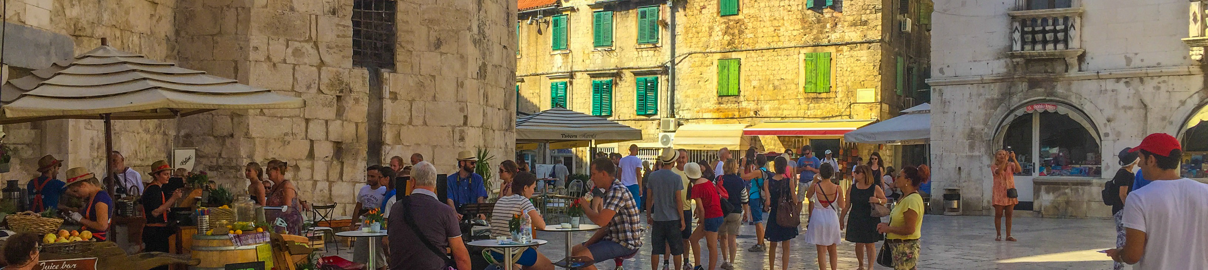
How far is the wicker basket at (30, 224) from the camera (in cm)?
632.0
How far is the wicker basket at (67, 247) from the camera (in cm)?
602.7
